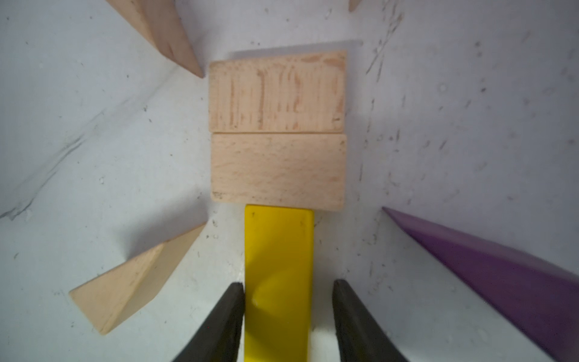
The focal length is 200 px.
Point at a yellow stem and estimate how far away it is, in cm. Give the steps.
Pixel: (278, 251)
Edges: (244, 283), (312, 284)
Apparent span = sqrt((312 - 244)^2 + (284 - 283)^2) = 68 px
Actual span: about 3.1 cm
Distance = focal length * actual span / apparent span = 200 * 3.1 / 68 = 9.1 cm
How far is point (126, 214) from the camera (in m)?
0.13
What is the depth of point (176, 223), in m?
0.12
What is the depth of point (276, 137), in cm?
8.9
